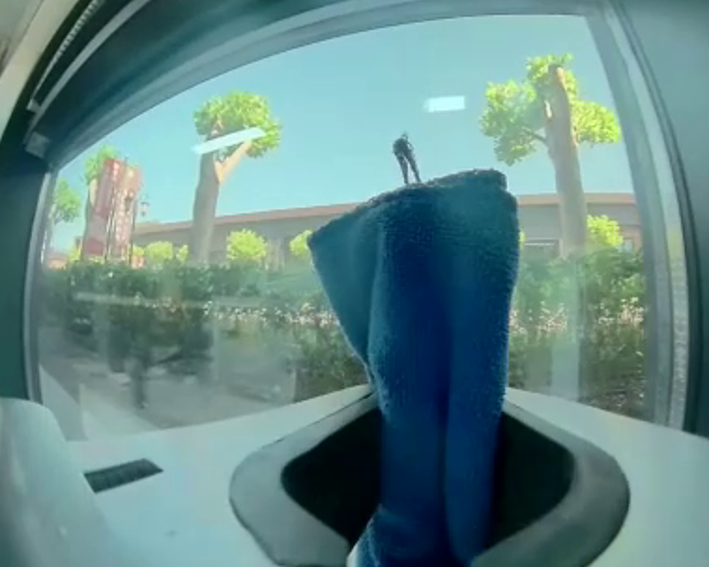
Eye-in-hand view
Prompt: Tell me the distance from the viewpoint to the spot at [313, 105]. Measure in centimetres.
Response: The depth is 19.8 centimetres.

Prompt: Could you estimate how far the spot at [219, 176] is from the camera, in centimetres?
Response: The camera is 23.4 centimetres from the spot at [219, 176].

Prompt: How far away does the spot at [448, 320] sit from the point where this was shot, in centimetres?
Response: I'd say 7.1 centimetres.

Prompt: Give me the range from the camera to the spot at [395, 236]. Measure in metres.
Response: Looks like 0.083 metres.

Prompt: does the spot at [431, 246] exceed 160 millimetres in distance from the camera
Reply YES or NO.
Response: NO

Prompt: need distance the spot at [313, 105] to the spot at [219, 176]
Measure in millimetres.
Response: Roughly 100 millimetres in a straight line.

